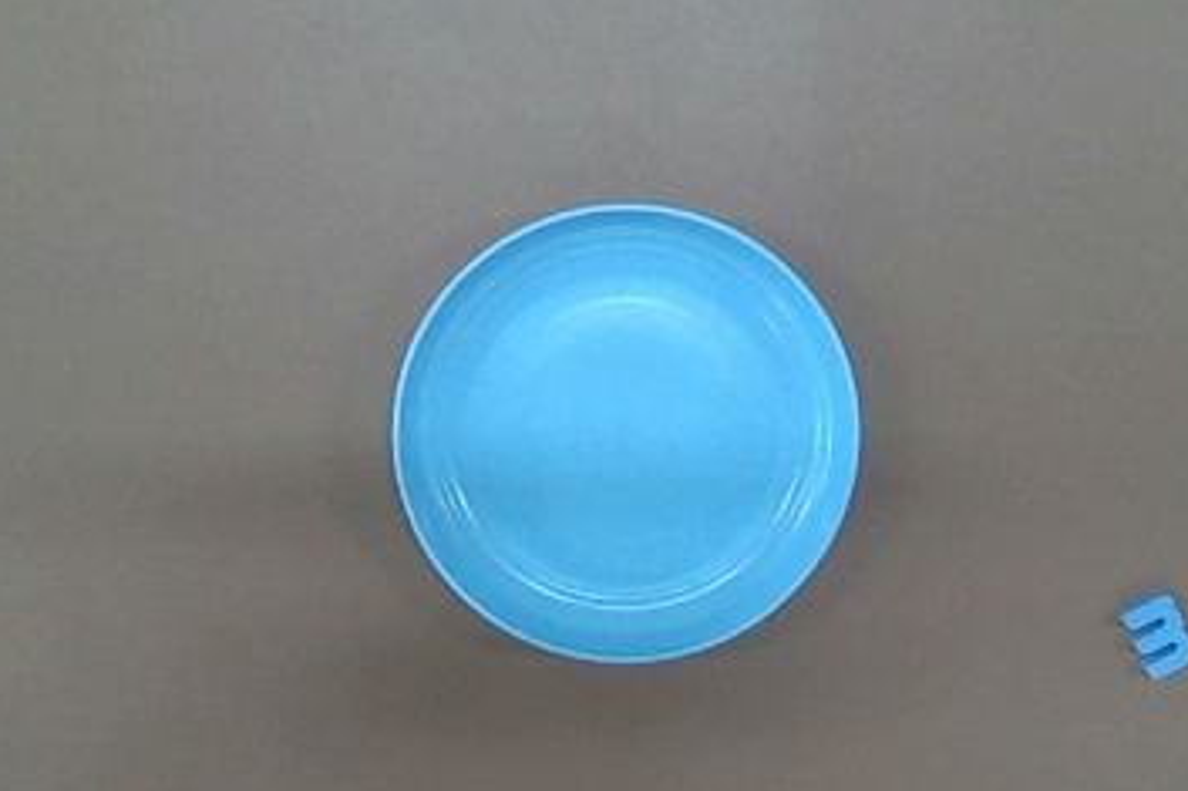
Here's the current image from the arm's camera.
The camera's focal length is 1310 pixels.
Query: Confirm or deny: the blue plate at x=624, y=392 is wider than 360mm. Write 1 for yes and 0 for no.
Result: 0
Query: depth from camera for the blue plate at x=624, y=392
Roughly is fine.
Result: Roughly 57cm from the viewpoint.
